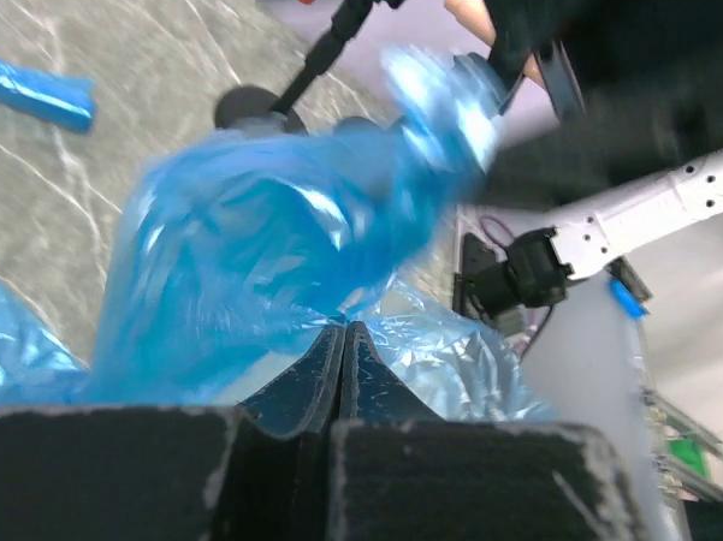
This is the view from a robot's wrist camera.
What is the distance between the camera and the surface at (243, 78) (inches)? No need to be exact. 21 inches from the camera.
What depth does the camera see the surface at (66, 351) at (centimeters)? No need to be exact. Looks like 32 centimeters.
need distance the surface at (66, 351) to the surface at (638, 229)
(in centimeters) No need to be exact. 51 centimeters
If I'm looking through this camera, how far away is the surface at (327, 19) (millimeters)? About 646 millimeters.
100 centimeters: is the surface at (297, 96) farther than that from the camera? no
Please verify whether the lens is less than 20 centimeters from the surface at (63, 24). no
